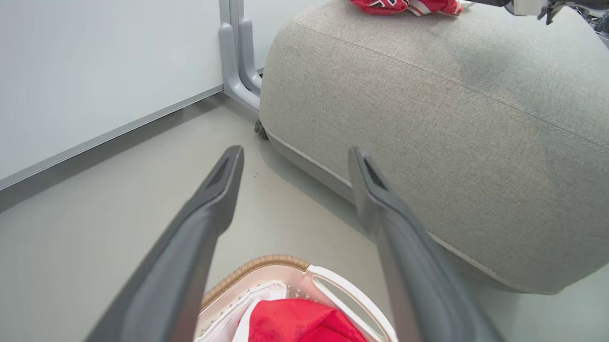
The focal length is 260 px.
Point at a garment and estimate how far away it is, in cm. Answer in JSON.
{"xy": [284, 319], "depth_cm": 30.3}
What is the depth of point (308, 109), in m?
0.46
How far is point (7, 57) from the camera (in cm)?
39.0
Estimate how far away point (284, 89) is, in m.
0.48
